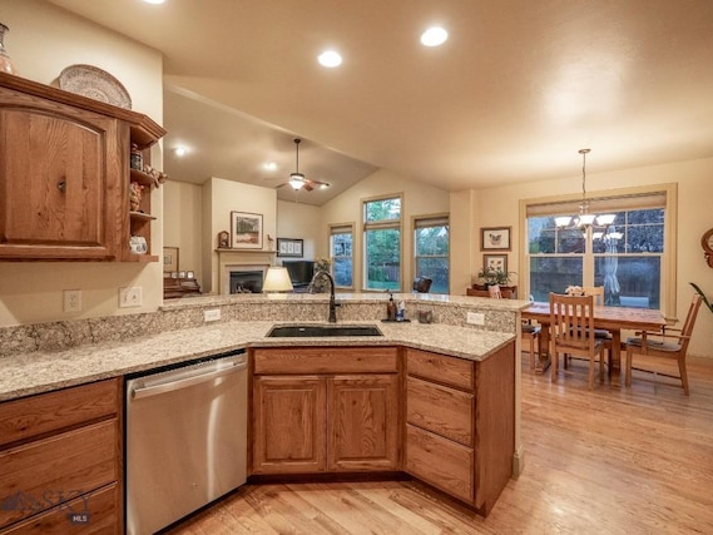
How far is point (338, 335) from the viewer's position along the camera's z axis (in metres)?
2.16

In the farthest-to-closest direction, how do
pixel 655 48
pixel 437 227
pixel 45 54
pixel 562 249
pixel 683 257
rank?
pixel 437 227 → pixel 562 249 → pixel 683 257 → pixel 655 48 → pixel 45 54

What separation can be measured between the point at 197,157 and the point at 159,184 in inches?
150

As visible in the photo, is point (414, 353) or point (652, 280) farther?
point (652, 280)

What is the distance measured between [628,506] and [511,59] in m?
2.69

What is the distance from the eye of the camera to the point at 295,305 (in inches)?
97.0

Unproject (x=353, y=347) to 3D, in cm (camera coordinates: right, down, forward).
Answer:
(-2, 47, 192)

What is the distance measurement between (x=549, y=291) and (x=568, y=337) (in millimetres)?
2142

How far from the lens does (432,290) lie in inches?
272

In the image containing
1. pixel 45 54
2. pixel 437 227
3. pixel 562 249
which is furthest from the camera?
pixel 437 227

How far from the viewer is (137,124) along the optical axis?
1675mm

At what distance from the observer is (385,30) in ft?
6.20

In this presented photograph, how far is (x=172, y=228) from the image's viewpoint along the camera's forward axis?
5830mm

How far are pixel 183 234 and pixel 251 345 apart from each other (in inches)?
198

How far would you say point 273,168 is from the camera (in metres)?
6.11

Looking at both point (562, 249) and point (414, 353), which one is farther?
point (562, 249)

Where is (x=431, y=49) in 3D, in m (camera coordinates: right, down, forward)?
(0.46, -1.34, 2.06)

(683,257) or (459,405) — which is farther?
(683,257)

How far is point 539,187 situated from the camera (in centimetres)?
543

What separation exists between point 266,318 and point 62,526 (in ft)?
4.69

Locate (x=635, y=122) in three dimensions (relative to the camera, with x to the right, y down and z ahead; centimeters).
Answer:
(255, -133, 315)

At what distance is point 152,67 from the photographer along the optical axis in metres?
2.02

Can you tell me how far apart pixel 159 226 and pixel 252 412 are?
131cm
